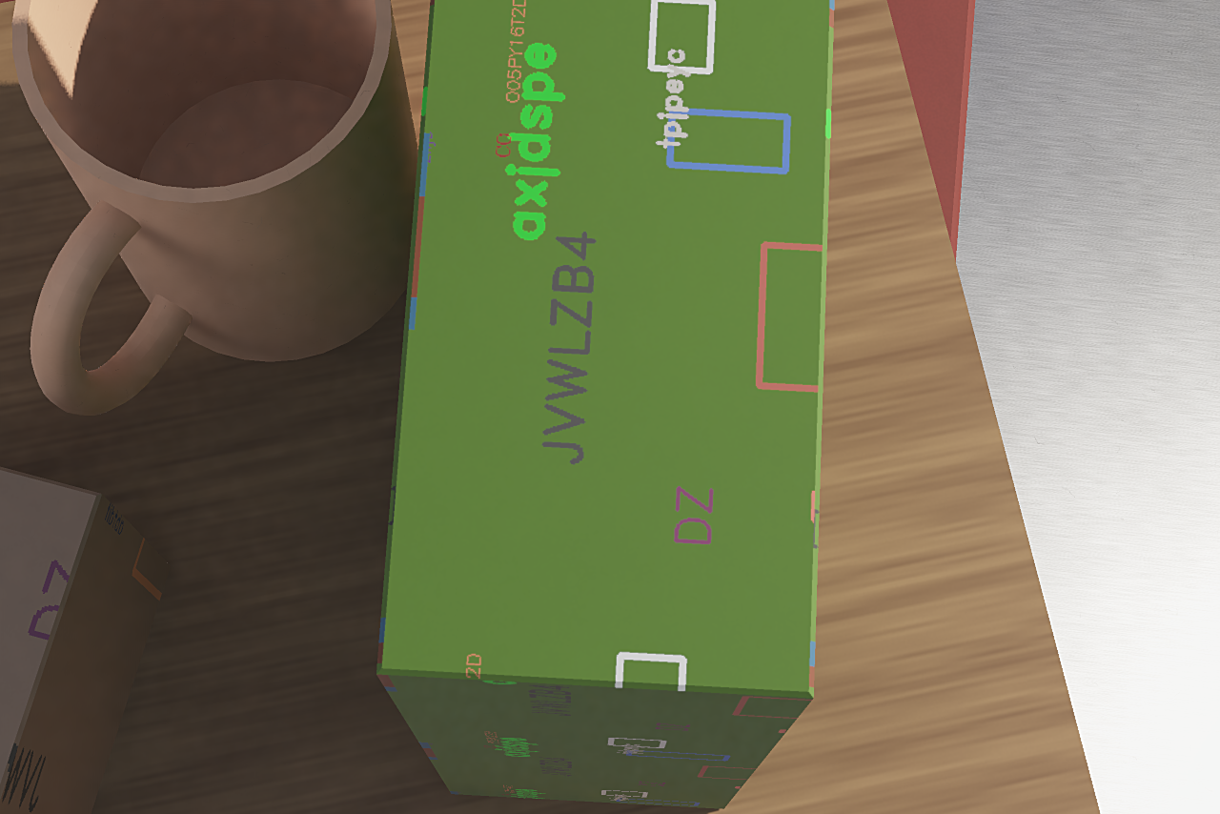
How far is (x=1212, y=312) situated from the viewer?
1348 millimetres

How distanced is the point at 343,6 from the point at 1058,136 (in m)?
0.942

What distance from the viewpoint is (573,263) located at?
1.110 ft

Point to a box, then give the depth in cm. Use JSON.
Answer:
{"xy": [611, 396], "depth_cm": 33.3}

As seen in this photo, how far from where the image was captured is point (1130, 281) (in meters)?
1.352

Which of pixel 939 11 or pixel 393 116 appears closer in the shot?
pixel 393 116

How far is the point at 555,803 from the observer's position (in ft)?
1.703

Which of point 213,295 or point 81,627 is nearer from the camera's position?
point 81,627

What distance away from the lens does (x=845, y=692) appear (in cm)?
52.7

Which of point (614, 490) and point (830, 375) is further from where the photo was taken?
point (830, 375)

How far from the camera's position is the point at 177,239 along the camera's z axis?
45.9 cm

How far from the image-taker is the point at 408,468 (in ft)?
1.083

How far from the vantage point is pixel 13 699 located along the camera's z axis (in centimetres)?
44.2

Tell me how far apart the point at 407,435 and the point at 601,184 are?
0.161 feet

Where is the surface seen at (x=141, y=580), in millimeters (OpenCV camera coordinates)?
(-106, 39, 506)

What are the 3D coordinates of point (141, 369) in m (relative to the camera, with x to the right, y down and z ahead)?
(-0.107, -0.009, 0.510)

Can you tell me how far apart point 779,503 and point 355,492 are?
0.738ft
